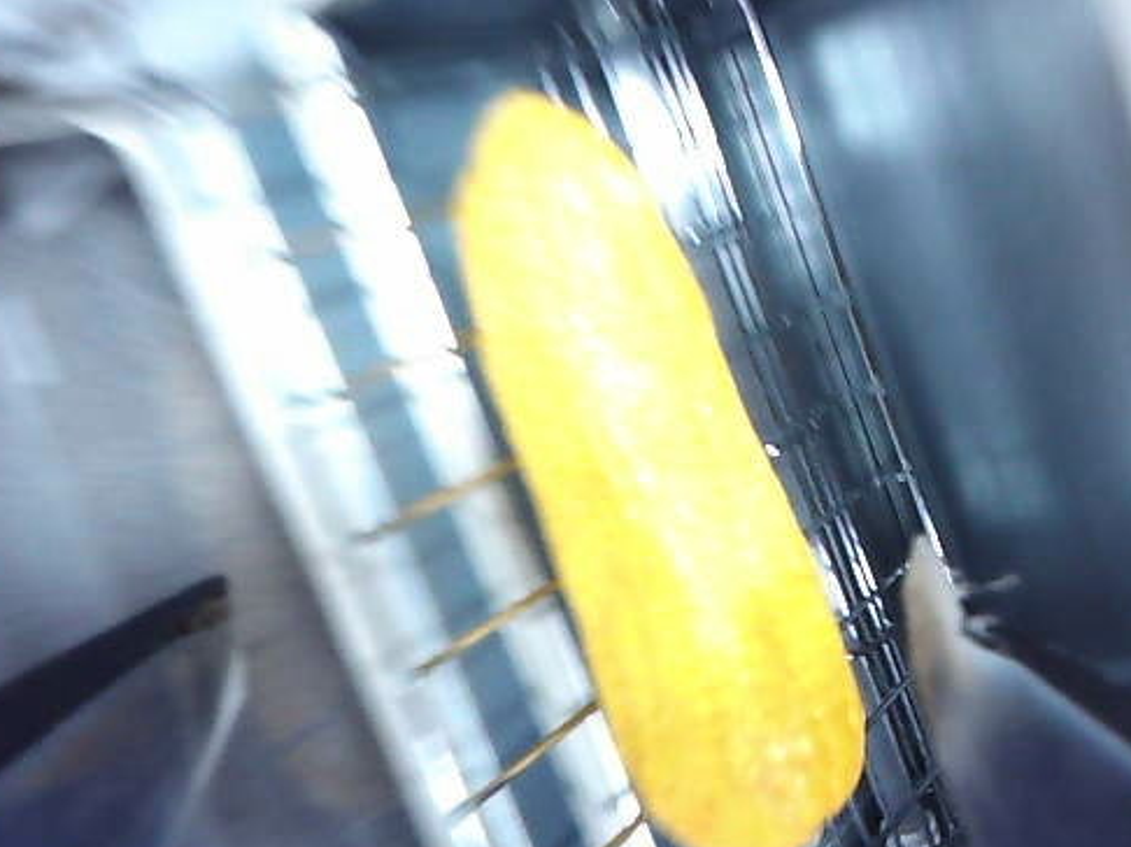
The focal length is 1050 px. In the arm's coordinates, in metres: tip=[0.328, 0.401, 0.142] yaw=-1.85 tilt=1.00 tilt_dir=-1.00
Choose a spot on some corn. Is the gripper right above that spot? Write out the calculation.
Corn: at (643, 547)
Where the gripper would land: (580, 606)
Error right in the image ≈ 0.034 m
Error up in the image ≈ 0.014 m
Image right, in the arm's axes = (cos(yaw), sin(yaw)) = (cos(-1.85), sin(-1.85)) = (-0.276, -0.961)
Image up, in the arm's axes = (-sin(yaw), cos(yaw)) = (0.961, -0.276)
Move = error right × image right + error up × image up = 0.034 × (-0.276, -0.961) + 0.014 × (0.961, -0.276) = (0.004, -0.037) m
Goal = tip + move = (0.328, 0.401) + (0.004, -0.037) = (0.332, 0.364) m
Distance to move = √(0.004² + (-0.037)²) = 0.037 m
Lined up (within 0.02 m)? 0.037 ≥ 0.02, so no
